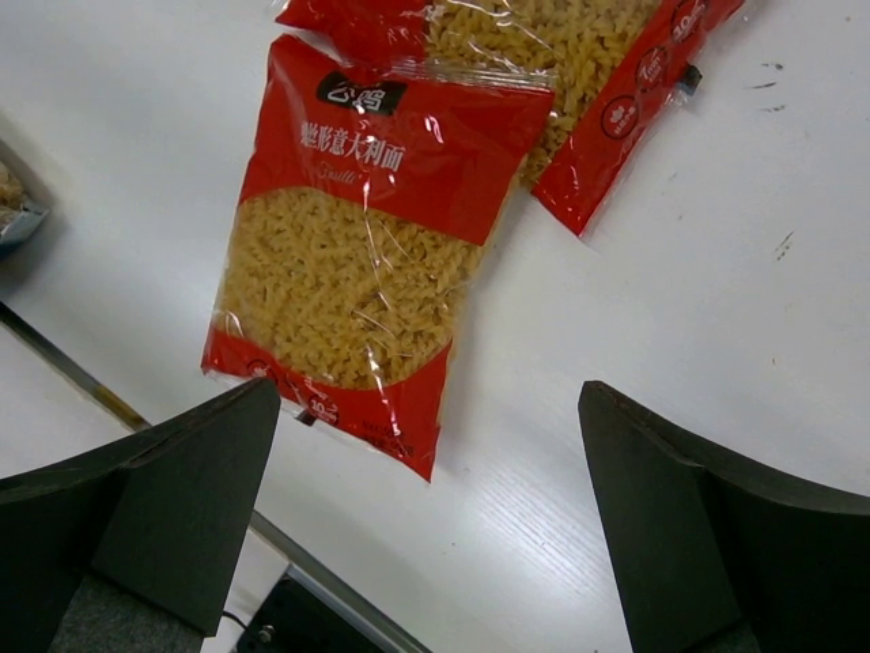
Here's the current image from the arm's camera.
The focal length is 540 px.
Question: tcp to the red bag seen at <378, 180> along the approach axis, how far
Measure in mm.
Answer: Around 153 mm forward.

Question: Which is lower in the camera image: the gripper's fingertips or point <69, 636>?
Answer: Point <69, 636> is lower in the camera image.

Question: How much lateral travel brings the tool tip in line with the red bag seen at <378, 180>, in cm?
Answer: About 3.1 cm left, I think.

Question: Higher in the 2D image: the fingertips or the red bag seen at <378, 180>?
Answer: In the 2D image, the red bag seen at <378, 180> appears higher than the fingertips.

